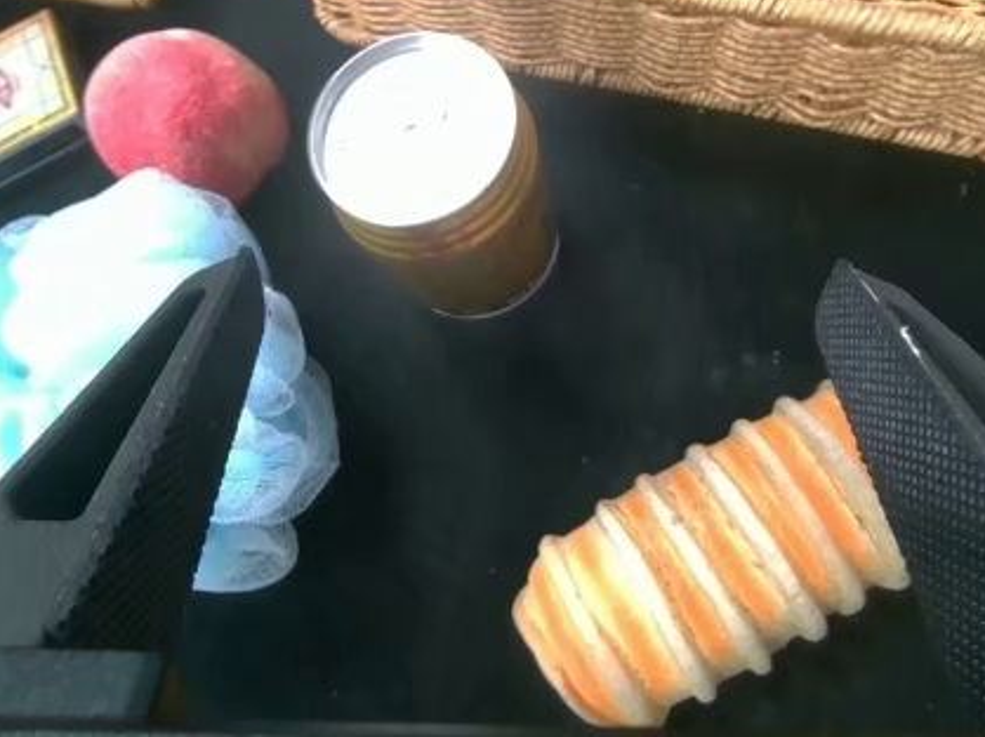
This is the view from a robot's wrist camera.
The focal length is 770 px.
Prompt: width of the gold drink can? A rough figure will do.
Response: Approx. 61 millimeters.

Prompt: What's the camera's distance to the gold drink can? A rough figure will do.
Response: Approx. 215 millimeters.

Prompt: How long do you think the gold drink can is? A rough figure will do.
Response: Approx. 99 millimeters.

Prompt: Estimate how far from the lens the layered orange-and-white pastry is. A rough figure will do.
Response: Approx. 218 millimeters.

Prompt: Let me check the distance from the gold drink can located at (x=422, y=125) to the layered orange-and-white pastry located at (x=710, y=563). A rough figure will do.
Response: Approx. 149 millimeters.

